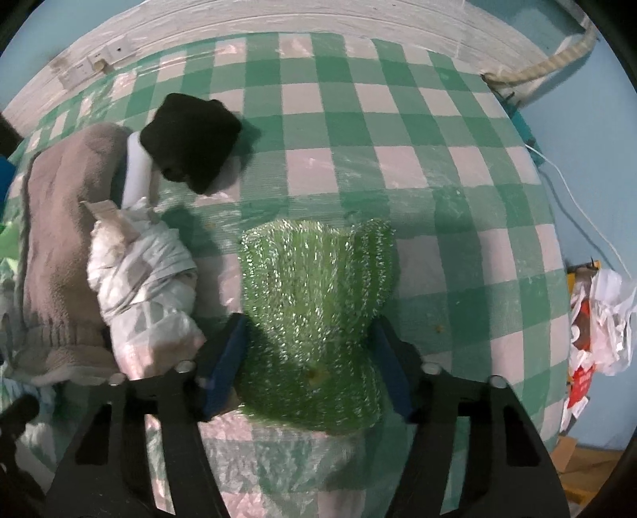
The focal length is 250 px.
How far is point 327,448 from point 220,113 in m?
0.192

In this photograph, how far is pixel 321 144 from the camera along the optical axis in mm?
151

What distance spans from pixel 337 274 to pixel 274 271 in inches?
1.18

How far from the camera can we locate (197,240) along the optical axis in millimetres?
134

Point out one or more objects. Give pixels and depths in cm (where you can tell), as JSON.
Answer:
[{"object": "rope", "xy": [542, 68]}, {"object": "white cable", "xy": [578, 207]}, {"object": "white bagged cloth", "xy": [139, 275], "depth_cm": 8.8}, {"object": "glittery green scrub cloth", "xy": [315, 287], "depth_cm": 11.4}]

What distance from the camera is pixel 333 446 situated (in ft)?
0.322

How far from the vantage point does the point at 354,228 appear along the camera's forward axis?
5.24 inches

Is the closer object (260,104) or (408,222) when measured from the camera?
(408,222)

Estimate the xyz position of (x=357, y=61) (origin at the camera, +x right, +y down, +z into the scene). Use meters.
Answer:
(0.044, -0.174, 0.163)

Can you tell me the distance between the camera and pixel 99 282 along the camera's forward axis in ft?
0.270

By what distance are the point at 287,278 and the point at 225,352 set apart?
4.7cm

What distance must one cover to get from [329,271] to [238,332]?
0.050 meters

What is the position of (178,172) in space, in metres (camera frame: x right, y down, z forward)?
(-0.073, -0.048, 0.118)

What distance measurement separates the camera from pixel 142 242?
9.3 centimetres

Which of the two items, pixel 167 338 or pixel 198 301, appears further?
pixel 198 301

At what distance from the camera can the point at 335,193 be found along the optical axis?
0.466ft

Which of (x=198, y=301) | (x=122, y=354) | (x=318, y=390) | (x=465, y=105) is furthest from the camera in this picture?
(x=465, y=105)

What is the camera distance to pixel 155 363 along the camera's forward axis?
0.078m
